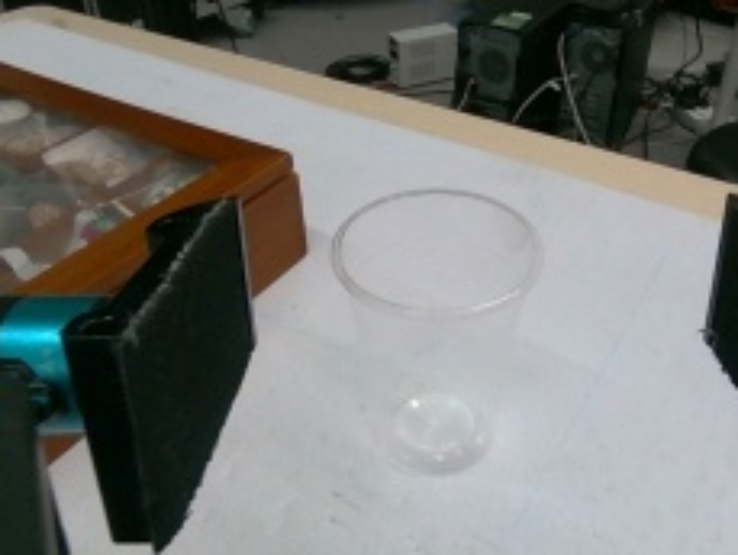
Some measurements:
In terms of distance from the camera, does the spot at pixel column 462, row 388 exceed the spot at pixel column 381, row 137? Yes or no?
no
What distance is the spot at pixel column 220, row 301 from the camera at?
Maybe 10.3cm.
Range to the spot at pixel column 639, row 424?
28.5cm from the camera.
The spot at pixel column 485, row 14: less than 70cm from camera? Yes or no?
no
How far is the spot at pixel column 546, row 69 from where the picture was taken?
Looks like 169.4cm.
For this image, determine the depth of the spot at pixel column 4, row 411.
Close to 6.9cm.
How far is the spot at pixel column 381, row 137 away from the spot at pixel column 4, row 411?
They're about 44.1cm apart.
